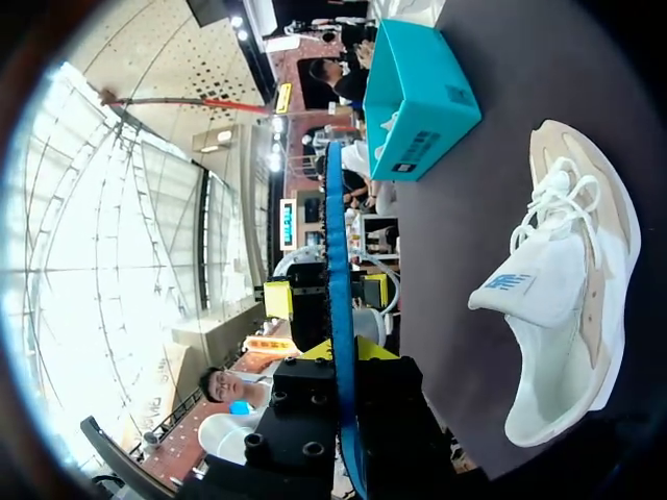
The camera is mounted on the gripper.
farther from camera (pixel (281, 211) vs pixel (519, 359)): pixel (281, 211)
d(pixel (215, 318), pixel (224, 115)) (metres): 5.91
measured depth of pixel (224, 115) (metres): 4.67
